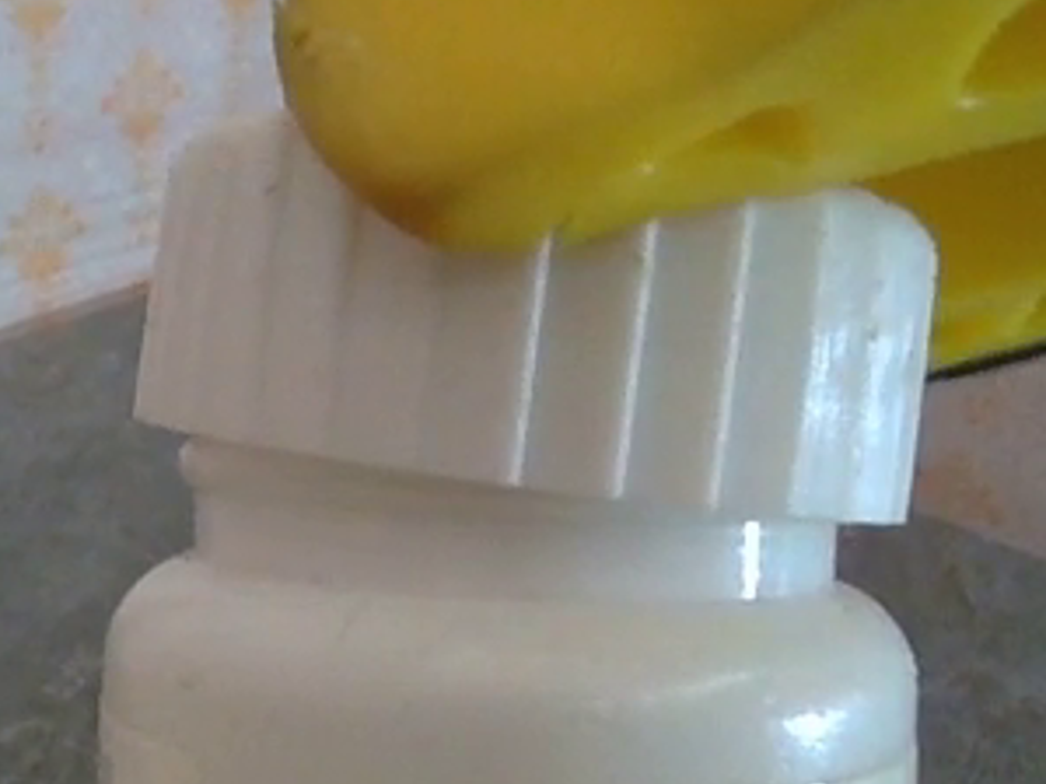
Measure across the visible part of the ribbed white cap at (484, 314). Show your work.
Actual size: about 3.9 cm
Edge pixels: (155, 274), (926, 369)
Size in the image = sqrt((926 - 155)^2 + (369 - 274)^2) = 777 px
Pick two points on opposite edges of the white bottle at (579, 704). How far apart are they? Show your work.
Actual size: about 4.0 cm
Edge pixels: (107, 687), (911, 717)
Size in the image = sqrt((911 - 107)^2 + (717 - 687)^2) = 805 px
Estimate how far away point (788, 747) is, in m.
0.06
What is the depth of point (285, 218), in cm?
6.1
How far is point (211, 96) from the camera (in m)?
0.77
